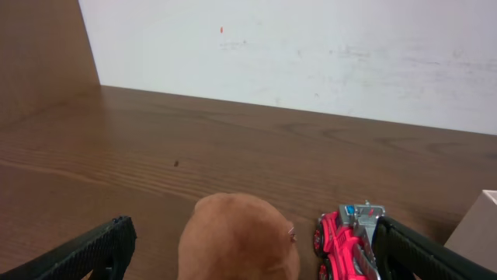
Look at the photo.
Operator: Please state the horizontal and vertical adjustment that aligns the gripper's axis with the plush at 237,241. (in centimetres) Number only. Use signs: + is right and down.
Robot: (-0.9, 8.6)
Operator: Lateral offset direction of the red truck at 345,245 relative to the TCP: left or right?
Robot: right
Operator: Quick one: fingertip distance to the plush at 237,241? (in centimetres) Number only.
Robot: 11.2
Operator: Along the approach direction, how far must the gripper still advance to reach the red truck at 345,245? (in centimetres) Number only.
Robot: 9.1
